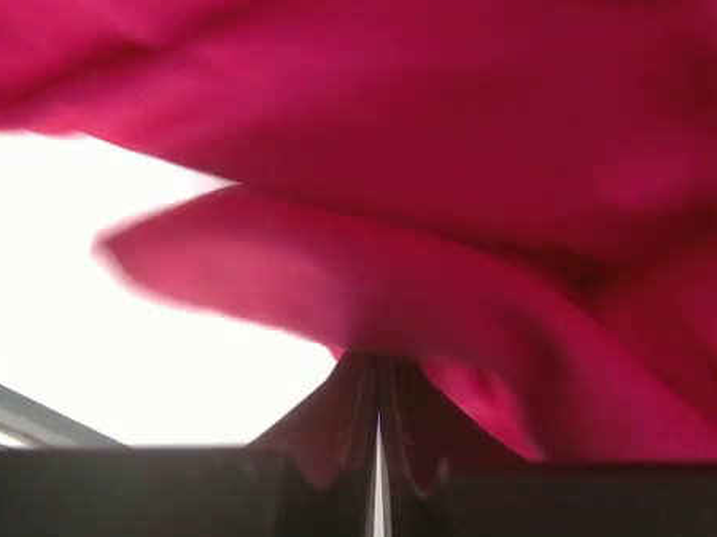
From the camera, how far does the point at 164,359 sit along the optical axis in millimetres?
194

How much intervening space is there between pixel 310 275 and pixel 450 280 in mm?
24

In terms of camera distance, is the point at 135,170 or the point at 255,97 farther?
the point at 135,170

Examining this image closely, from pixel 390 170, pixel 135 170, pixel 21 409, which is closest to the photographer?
pixel 390 170

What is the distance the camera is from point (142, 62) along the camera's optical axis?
0.322ft

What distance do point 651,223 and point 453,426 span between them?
5.1cm

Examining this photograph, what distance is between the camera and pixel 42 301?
177 millimetres

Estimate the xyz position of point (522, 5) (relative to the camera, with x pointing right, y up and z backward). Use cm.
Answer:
(2.3, 3.7, -8.7)

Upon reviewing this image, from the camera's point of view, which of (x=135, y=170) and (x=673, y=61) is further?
(x=135, y=170)

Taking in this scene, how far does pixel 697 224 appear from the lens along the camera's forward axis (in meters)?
0.10

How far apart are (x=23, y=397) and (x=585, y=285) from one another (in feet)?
0.67

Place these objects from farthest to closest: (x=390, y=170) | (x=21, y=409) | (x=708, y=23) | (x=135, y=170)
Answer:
(x=21, y=409) → (x=135, y=170) → (x=390, y=170) → (x=708, y=23)

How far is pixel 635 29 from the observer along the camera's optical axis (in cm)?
8.7

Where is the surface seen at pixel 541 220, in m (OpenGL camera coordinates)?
(0.032, 0.008, -0.106)

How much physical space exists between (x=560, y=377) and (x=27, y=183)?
0.12m

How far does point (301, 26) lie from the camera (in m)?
0.09

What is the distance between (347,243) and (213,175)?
29mm

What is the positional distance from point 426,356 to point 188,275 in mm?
47

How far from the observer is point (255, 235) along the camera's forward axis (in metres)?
0.11

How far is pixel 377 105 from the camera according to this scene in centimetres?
9.7

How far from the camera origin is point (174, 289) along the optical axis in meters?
0.12

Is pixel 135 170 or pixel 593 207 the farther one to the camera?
pixel 135 170

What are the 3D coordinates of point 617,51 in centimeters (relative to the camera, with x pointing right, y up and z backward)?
(3.8, 3.2, -8.9)
